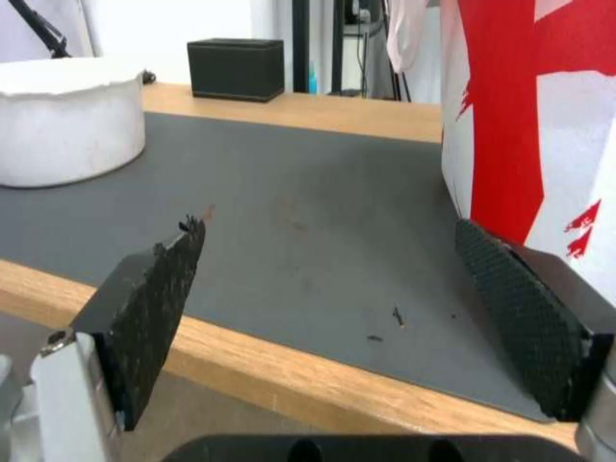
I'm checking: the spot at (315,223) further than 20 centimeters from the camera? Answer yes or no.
yes
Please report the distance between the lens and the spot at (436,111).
66.5 centimeters, roughly.
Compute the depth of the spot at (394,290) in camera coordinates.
Roughly 26.1 centimeters.
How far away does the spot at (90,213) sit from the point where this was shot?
Around 35.6 centimeters.
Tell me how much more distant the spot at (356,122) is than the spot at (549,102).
Roughly 44.6 centimeters.
